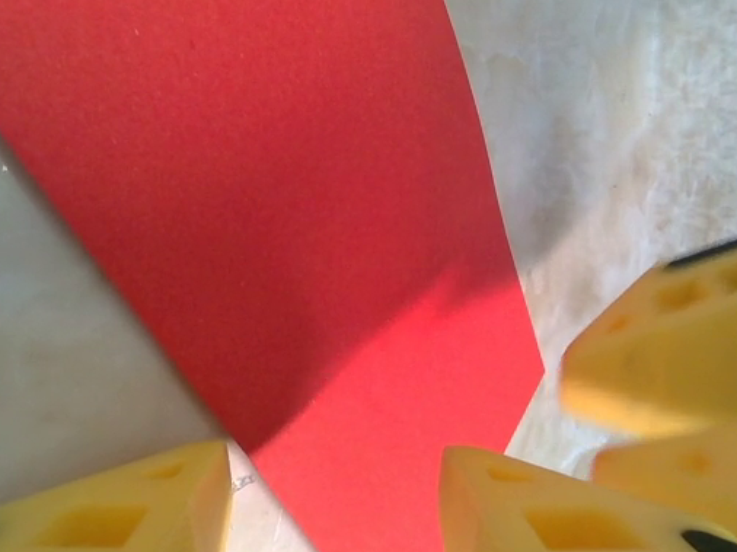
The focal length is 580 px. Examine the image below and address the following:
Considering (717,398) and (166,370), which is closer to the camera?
(166,370)

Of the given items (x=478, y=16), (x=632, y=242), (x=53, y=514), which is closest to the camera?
(x=53, y=514)

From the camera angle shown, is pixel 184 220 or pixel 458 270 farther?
pixel 458 270

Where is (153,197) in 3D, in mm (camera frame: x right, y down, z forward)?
(-31, -12, 82)

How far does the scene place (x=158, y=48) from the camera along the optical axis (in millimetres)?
79

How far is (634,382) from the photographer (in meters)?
0.111

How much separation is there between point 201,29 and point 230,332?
0.158 feet

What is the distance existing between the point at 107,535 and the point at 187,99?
61mm

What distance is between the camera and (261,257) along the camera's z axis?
98 millimetres

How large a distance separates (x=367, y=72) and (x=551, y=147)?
87 mm

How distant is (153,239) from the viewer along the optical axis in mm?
83

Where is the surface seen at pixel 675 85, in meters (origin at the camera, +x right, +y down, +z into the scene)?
(0.139, -0.087, 0.265)

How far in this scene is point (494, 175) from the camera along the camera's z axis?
0.155 meters

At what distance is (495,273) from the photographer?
6.33 inches

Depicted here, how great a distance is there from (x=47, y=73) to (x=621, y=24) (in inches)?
8.05

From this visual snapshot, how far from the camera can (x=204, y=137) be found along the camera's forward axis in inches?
3.41

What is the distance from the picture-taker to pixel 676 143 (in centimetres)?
27.7

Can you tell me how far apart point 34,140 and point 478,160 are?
10.6 cm

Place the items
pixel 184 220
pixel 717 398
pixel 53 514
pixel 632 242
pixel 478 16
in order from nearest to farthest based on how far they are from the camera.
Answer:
pixel 53 514
pixel 184 220
pixel 717 398
pixel 478 16
pixel 632 242

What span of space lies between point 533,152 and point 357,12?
0.266 feet

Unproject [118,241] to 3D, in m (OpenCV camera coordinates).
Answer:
(-0.035, -0.005, 0.079)

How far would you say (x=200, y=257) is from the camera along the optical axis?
0.089 meters

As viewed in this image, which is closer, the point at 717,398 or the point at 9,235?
the point at 9,235
